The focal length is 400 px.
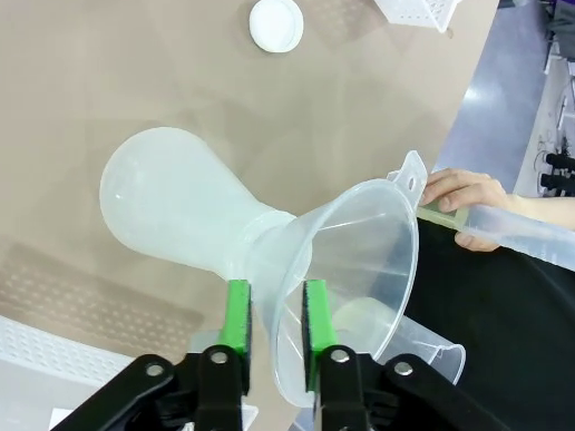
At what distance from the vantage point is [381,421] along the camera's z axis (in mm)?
100

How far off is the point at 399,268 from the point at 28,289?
0.27 meters

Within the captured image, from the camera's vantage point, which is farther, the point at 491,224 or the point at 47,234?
the point at 491,224

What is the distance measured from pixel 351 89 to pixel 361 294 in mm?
299

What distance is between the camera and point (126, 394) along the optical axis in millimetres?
84

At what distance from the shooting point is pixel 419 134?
0.53m

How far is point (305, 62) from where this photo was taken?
37.9 cm

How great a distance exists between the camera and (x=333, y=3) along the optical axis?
15.02 inches

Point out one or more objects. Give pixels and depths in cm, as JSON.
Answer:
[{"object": "funnel", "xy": [350, 255], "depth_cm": 18.6}]

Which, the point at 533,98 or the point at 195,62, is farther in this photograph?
the point at 533,98

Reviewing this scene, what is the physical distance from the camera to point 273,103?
370 millimetres

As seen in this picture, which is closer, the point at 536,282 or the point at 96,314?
the point at 96,314

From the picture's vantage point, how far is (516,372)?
1.340 feet

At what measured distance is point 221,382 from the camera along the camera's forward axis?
0.09 m

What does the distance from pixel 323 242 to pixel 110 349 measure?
9.88 inches

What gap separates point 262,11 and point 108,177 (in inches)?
7.68

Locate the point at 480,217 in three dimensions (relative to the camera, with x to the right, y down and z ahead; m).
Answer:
(0.187, 0.003, 0.361)

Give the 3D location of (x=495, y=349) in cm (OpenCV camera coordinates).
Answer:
(25.8, 16.5, 43.7)
